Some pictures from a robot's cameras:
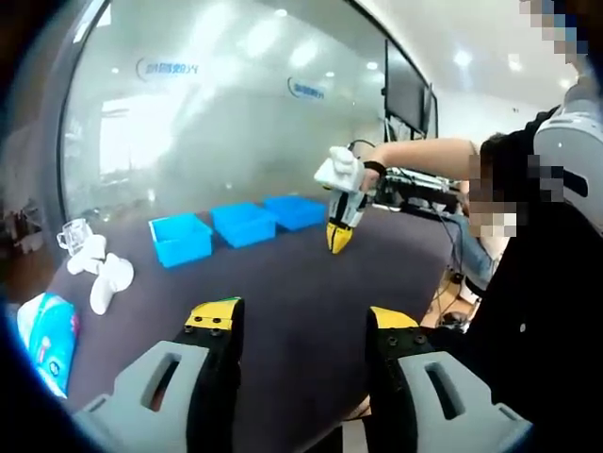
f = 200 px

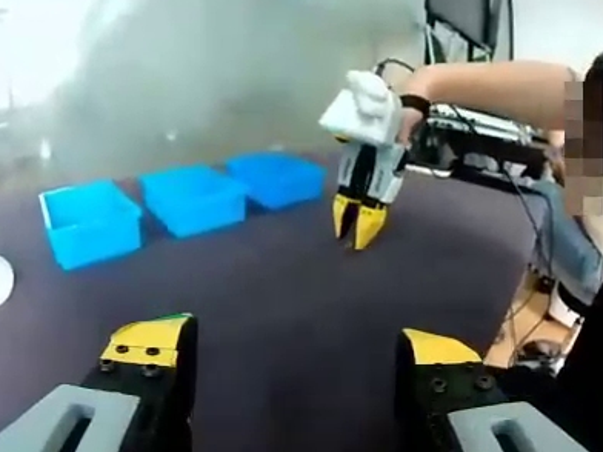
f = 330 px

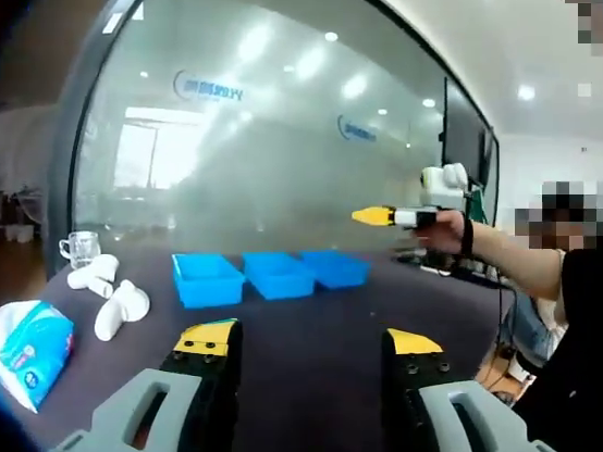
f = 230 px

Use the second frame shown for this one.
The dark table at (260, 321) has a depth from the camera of 10.7 in.
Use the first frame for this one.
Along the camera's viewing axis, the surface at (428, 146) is 12.1 in out.
